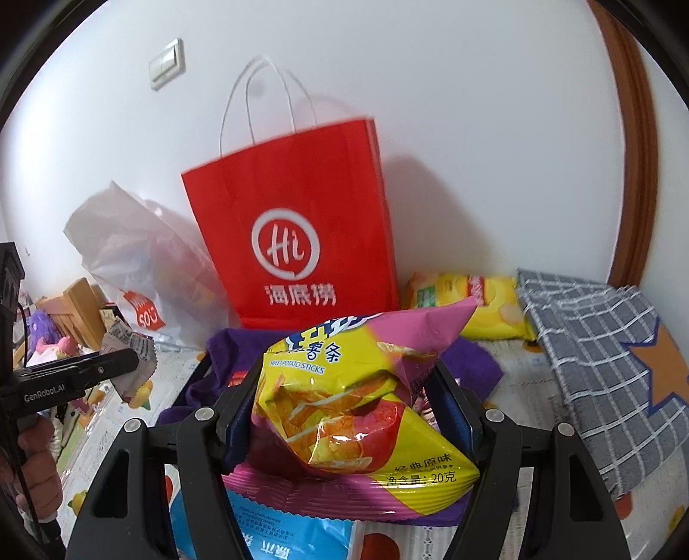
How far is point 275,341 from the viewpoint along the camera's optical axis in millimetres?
351

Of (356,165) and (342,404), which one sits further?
(356,165)

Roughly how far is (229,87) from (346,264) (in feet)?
1.118

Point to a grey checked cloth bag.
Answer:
(603, 366)

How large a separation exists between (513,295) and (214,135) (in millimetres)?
516

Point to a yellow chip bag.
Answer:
(469, 302)

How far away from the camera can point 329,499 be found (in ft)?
0.206

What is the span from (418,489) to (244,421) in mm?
59

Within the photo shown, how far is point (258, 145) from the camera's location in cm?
22.1

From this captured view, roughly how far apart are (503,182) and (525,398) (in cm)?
28.9

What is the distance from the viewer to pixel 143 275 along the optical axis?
0.951 ft

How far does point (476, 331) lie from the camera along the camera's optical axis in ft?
0.991

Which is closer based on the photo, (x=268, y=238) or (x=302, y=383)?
(x=302, y=383)

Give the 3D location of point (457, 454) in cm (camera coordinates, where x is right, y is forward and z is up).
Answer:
(3.1, 6.2, -4.6)

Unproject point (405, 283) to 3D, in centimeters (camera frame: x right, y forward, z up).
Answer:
(8.8, 41.4, 1.5)

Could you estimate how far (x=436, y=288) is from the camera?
13.60 inches

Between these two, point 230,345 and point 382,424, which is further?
point 230,345

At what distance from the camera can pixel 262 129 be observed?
0.322m

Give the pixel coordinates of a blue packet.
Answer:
(267,530)

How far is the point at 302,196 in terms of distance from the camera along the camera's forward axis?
0.246 meters
